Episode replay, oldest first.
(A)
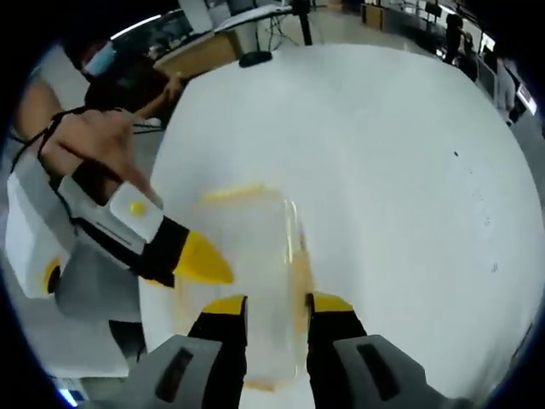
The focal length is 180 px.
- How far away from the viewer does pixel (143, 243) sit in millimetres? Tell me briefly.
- Around 75 mm.
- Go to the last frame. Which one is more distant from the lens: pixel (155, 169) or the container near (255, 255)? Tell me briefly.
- Looks like pixel (155, 169).
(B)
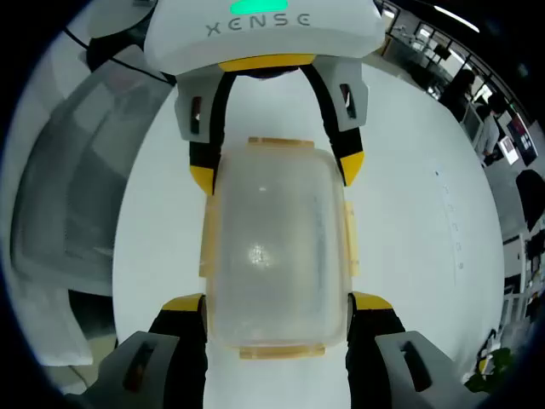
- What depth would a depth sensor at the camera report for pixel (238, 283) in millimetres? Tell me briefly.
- Its depth is about 140 mm.
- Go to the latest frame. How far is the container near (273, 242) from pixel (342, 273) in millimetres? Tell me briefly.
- Close to 68 mm.
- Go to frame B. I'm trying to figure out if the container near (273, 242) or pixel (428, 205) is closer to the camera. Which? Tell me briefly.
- It looks like the container near (273, 242) is nearer.
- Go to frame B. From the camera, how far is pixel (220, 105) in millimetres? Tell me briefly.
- It's roughly 102 mm from the lens.
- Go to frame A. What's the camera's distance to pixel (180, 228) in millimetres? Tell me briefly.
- Pixel (180, 228) sits about 87 mm away.
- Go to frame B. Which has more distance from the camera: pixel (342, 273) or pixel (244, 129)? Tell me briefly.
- Looks like pixel (244, 129).
